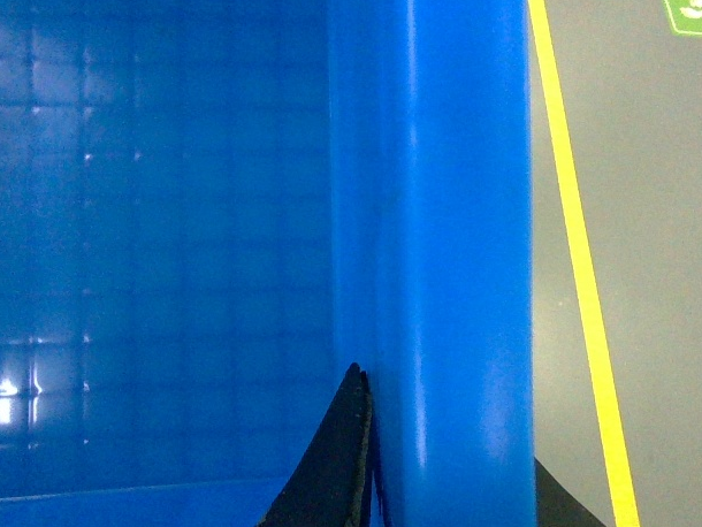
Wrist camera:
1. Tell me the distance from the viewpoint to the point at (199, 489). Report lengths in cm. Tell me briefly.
Depth: 21.0 cm.
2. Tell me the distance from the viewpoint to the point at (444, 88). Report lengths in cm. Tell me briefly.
Depth: 6.3 cm.
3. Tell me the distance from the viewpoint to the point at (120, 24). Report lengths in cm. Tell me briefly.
Depth: 22.6 cm.
